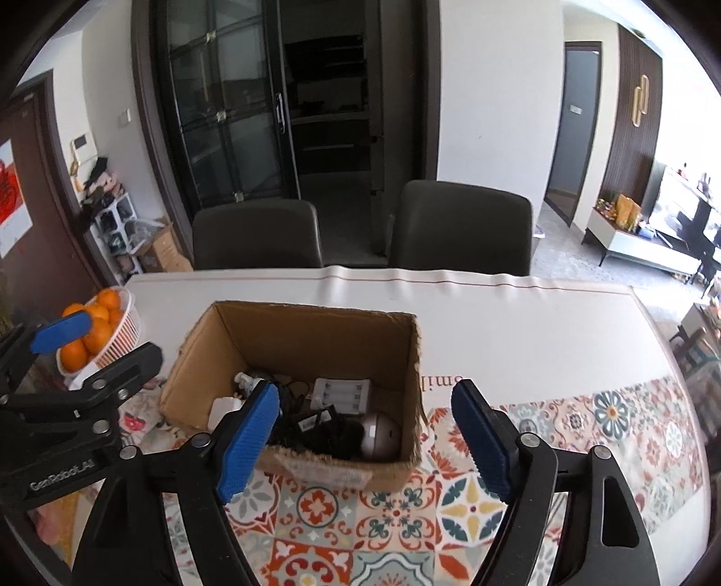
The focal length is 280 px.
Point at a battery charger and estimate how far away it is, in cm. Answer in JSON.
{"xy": [343, 393], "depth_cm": 34.7}
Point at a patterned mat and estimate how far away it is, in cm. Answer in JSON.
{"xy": [406, 510], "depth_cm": 26.0}
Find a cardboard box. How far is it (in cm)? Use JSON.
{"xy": [289, 388], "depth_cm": 35.3}
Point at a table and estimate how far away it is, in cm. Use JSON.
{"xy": [518, 325], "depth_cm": 44.9}
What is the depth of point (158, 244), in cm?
135.1
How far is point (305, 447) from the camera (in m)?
0.30
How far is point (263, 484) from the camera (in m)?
0.28
